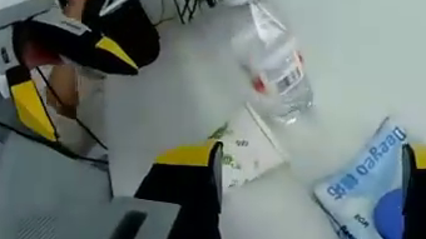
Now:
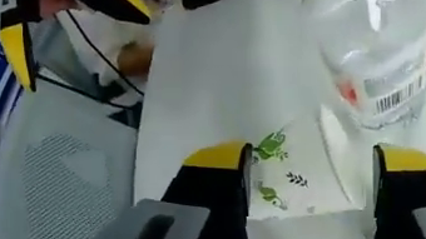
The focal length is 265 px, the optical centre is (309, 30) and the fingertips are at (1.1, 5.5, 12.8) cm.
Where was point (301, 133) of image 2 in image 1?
[238, 116]
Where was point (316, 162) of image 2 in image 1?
[251, 130]
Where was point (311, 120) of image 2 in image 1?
[243, 108]
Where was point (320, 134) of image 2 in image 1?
[250, 114]
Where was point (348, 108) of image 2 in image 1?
[259, 97]
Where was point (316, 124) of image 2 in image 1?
[246, 109]
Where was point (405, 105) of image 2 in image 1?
[295, 88]
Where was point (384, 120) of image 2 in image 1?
[285, 100]
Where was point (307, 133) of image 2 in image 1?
[242, 115]
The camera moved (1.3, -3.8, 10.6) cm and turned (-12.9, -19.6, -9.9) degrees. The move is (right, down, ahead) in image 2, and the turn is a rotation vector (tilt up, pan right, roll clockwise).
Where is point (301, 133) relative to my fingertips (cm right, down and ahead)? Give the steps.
Same point in image 1: (238, 116)
Lens distortion: small
With the camera's turn undone = (238, 116) rotated by (12.9, 19.6, 9.9) degrees = (324, 47)
Parallax in y = 47 - 133 = -86 px
Pixels from centre = 47 - 30 = 17 px
Depth = (focal length * move down - pixels from centre * move ahead) / parallax = (265 * (-3.8) - 17 * 10.6) / (-86) = (-1007 - 180.2) / (-86) = -1187.2 / (-86) = 13.8 cm
Right of the camera: about -0.5 cm
Down from the camera: about 5.7 cm
Offset = (right, down, depth) - fingertips = (-0.5, 5.7, 13.8) - (1.1, 5.5, 12.8) = (-1.6, 0.2, 1.0) cm
Between the fingers? maybe
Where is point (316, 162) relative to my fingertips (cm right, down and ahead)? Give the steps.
Same point in image 1: (251, 130)
Lens distortion: large, but it has little effect on this depth
With the camera's turn undone = (251, 130) rotated by (12.9, 19.6, 9.9) degrees = (333, 62)
Parallax in y = 62 - 162 = -100 px
Pixels from centre = 62 - 30 = 32 px
Depth = (focal length * move down - pixels from centre * move ahead) / parallax = (265 * (-3.8) - 32 * 10.6) / (-100) = (-1007 - 339.2) / (-100) = -1346.2 / (-100) = 13.5 cm
Right of the camera: about 0.4 cm
Down from the camera: about 7.4 cm
Offset = (right, down, depth) - fingertips = (0.4, 7.4, 13.5) - (1.1, 5.5, 12.8) = (-0.7, 1.9, 0.7) cm
Between the fingers? no
